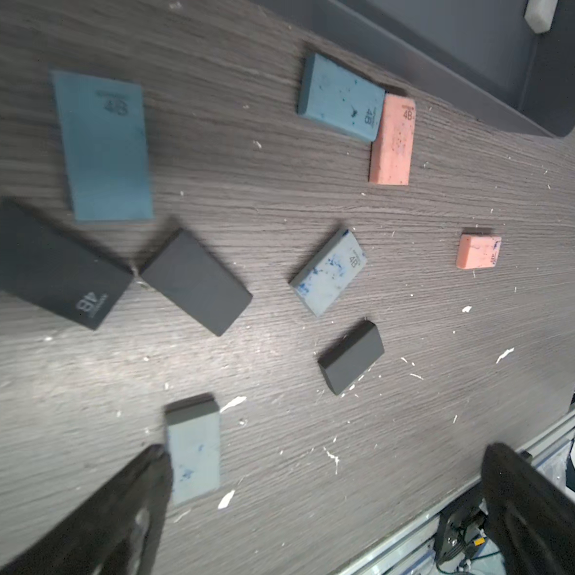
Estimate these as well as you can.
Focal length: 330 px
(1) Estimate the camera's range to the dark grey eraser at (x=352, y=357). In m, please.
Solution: Roughly 0.210 metres.
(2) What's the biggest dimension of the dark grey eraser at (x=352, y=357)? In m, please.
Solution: I'd guess 0.046 metres.
